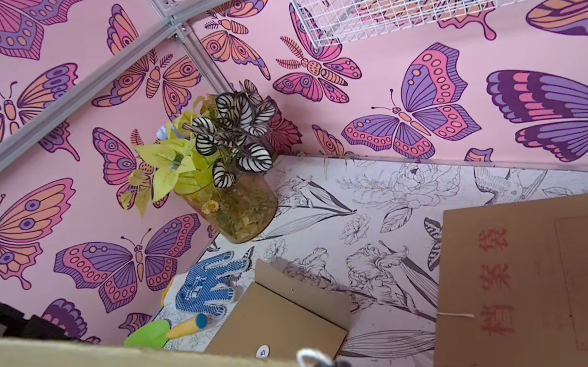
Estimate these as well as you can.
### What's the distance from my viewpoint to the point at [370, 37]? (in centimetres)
58.5 cm

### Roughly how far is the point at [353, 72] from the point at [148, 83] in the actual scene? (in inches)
18.2 in

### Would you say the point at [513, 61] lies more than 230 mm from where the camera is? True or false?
true

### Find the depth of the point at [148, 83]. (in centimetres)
82.8 cm

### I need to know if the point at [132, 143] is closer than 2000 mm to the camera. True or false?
true

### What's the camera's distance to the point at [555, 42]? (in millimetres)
425 mm

